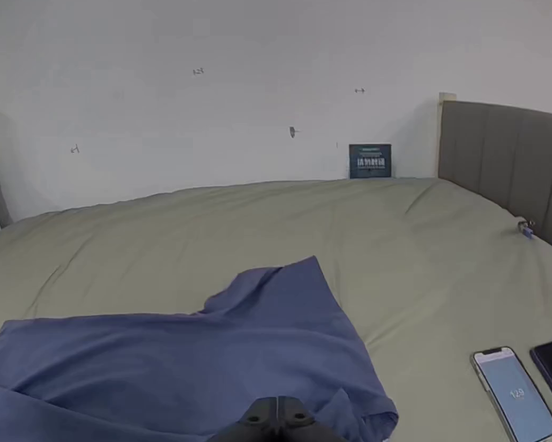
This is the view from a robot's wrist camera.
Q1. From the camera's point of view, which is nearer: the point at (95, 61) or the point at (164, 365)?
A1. The point at (164, 365).

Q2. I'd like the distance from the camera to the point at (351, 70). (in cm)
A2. Approximately 107.3 cm.

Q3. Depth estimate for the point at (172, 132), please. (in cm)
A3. Approximately 117.3 cm.

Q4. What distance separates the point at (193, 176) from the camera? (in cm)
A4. Approximately 123.9 cm.

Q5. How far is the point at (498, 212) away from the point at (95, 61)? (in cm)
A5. Approximately 153.7 cm.

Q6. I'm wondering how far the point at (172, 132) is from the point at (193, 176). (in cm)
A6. Approximately 20.6 cm.

